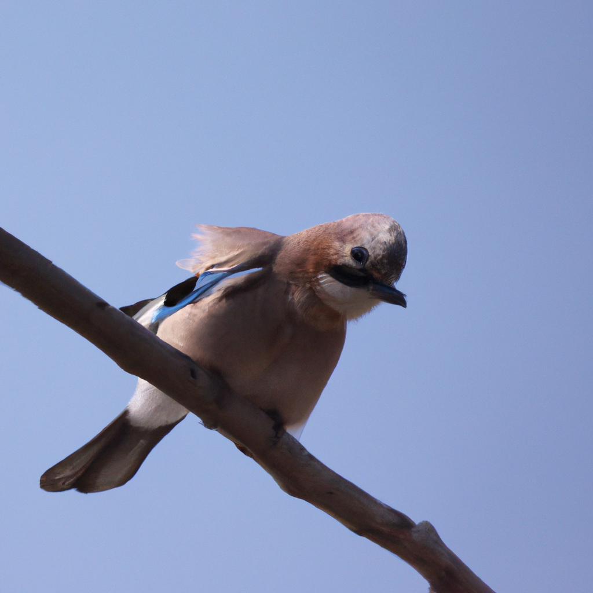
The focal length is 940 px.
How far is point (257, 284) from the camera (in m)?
0.535
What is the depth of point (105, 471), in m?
0.578
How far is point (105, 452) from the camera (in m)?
0.582
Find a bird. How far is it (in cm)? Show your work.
Pixel: (250, 329)
Endpoints: (43, 486), (392, 219)
Span in the image = √((392 - 43)² + (486 - 219)²) = 439 px
True span ≈ 25.0 cm
Distance from the camera = focal length × true span / span in the image = 940 × 25.0 / 439 = 53.5 cm
